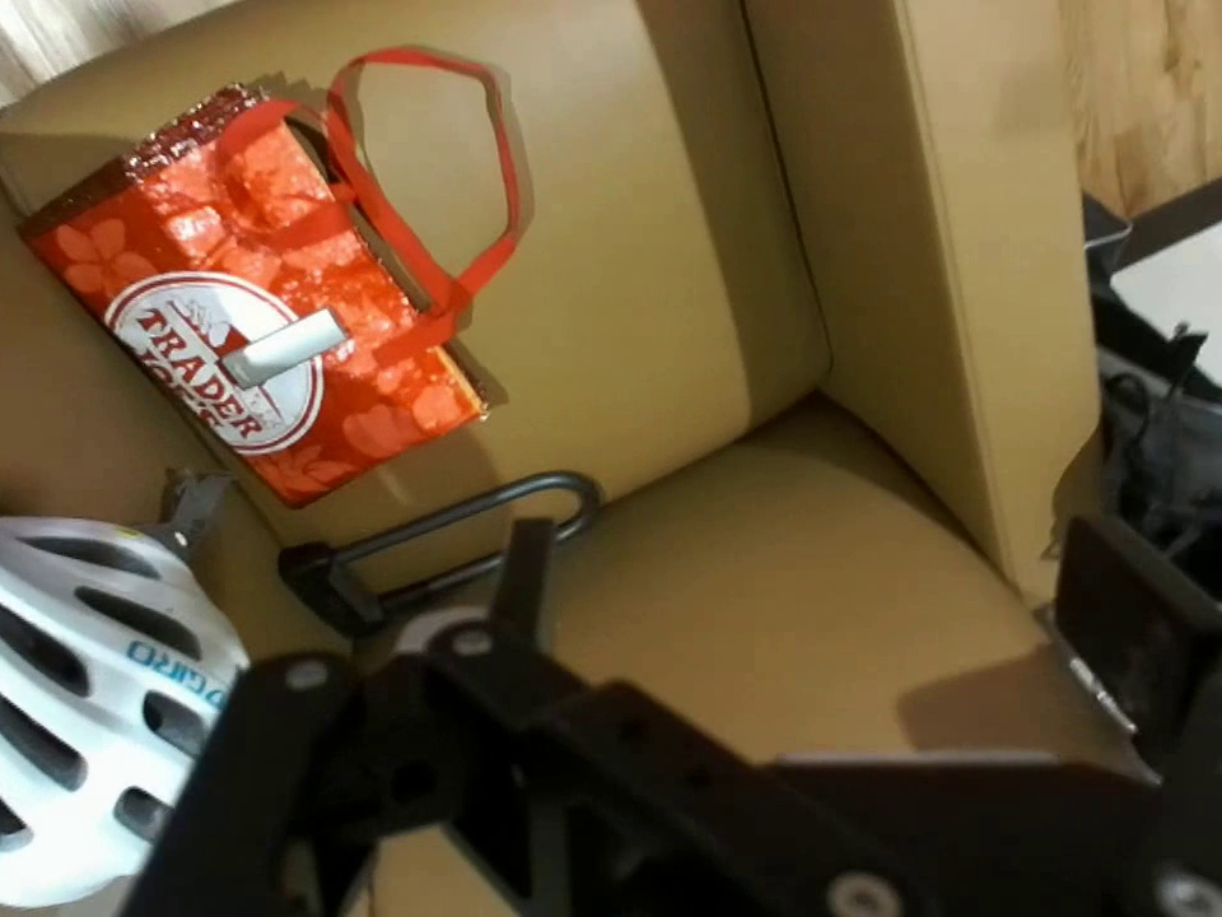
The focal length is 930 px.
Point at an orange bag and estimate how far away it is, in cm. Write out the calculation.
Pixel: (205, 250)
Edges: (155, 376), (511, 153)
Size in the image = sqrt((511 - 155)**2 + (376 - 153)**2) = 420 px
Actual size ~ 31.7 cm
Depth = focal length * actual size / size in the image = 930 * 31.7 / 420 = 70.2 cm
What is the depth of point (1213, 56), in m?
1.304
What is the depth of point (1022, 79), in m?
0.542
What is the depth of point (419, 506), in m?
0.838
